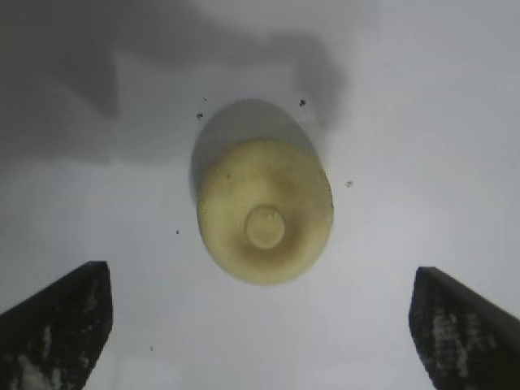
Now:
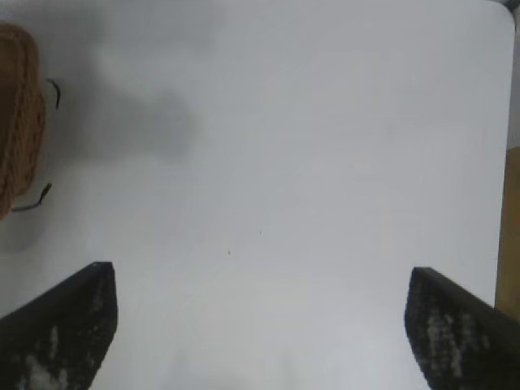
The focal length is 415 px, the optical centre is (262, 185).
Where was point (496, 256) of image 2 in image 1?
out of view
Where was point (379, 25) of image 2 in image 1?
out of view
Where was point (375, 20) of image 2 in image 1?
out of view
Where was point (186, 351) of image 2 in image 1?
out of view
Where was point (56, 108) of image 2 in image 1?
out of view
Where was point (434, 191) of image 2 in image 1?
out of view
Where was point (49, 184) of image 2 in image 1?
out of view
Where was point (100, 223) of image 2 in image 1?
out of view
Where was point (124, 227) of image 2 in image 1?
out of view
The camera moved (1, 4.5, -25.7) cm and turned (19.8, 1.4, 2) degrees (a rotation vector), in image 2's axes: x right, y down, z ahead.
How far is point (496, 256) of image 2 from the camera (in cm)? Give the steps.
Same point in image 1: out of view, so can't triangulate
Estimated depth ≈ 44.1 cm
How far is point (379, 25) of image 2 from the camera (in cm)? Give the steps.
Same point in image 1: out of view, so can't triangulate
Estimated depth ≈ 46.8 cm
